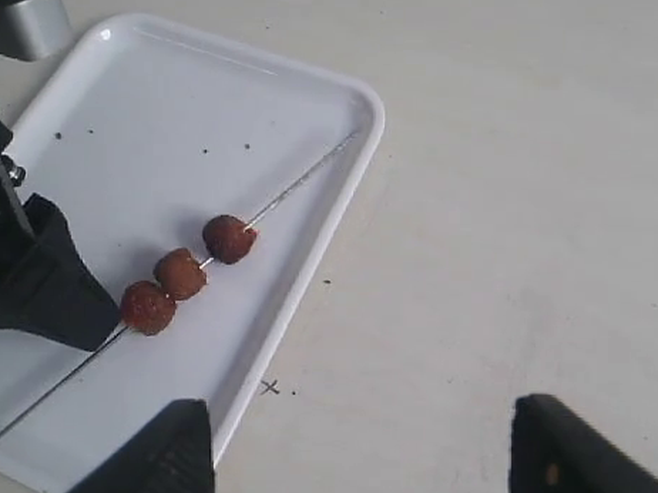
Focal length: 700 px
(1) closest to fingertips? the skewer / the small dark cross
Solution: the small dark cross
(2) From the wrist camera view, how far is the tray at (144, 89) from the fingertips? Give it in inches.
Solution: 13.9in
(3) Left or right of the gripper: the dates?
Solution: left
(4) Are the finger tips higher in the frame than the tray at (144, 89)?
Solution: no
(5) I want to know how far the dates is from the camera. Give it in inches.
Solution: 13.4in
